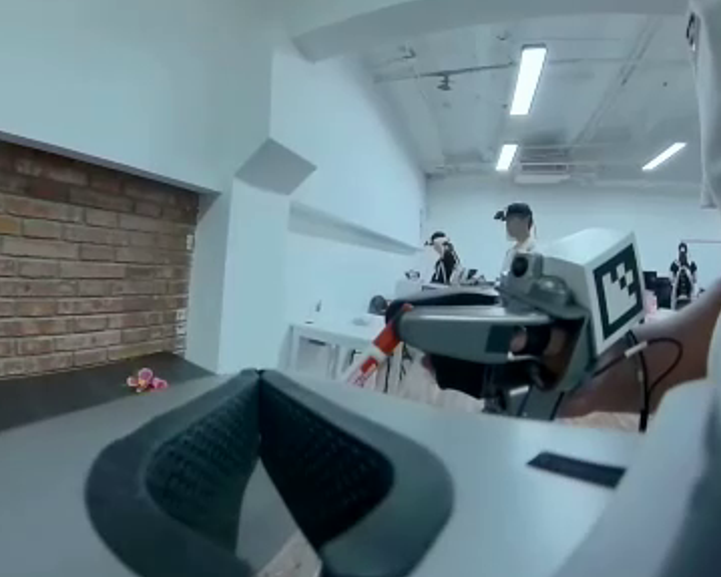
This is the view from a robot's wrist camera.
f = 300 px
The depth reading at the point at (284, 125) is 40 in.
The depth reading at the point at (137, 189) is 31 in.
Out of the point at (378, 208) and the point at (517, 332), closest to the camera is the point at (517, 332).
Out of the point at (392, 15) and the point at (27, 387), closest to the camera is the point at (27, 387).
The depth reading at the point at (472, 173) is 221 in.
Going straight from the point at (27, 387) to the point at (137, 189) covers 28 in.
